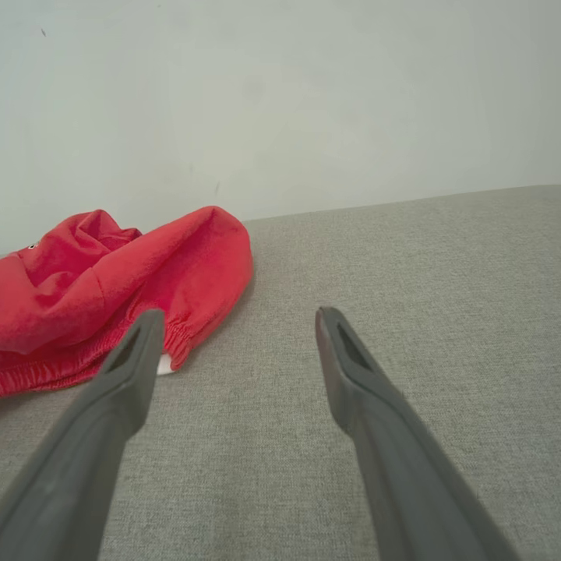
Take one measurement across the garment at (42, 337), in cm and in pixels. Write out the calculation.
Actual size: about 9.3 cm
Opposite edges: (16, 253), (58, 389)
Size in pixels = sqrt((58 - 16)^2 + (389 - 253)^2) = 142 px
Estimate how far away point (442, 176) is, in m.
0.557
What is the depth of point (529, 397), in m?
0.186
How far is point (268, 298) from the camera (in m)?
0.288
